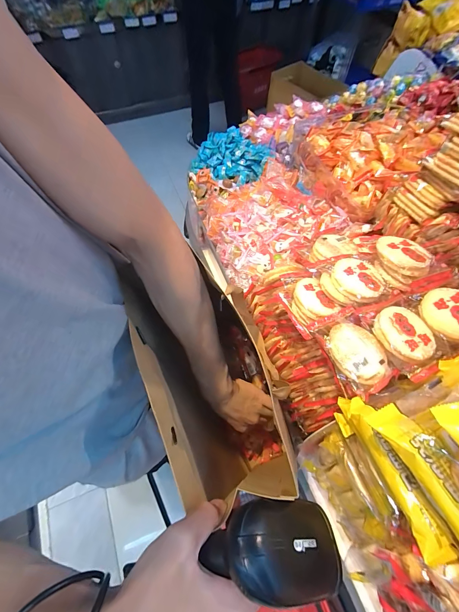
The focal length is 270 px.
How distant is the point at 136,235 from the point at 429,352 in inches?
13.91

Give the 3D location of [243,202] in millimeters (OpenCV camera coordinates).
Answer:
(34, -250, 658)

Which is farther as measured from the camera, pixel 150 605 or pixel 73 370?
pixel 73 370

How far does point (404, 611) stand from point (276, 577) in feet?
0.974

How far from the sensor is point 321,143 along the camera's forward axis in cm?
59.0

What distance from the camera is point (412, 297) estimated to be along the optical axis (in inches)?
14.74

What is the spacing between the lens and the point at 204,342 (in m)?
0.356

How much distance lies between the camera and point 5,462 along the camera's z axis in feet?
0.842

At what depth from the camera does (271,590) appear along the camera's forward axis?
0.185 m

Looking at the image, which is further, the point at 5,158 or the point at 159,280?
the point at 159,280

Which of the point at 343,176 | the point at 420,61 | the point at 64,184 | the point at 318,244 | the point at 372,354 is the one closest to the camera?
the point at 64,184

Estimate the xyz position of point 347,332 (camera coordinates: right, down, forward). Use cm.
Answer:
(14.4, 3.3, 33.4)

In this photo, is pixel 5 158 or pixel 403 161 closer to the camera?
pixel 5 158

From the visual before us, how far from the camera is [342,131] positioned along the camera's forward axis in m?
0.595

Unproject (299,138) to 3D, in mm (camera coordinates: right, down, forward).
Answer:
(166, -397, 647)

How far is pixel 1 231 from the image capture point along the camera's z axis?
0.564 feet

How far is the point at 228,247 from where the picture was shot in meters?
0.629

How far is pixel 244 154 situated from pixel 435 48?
561 mm

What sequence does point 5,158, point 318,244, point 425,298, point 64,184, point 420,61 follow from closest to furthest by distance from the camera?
point 5,158 → point 64,184 → point 425,298 → point 318,244 → point 420,61

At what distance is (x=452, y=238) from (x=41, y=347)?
0.505 metres

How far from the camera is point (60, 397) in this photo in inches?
9.89

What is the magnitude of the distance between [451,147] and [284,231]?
28.7 centimetres

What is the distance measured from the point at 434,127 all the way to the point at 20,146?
710mm
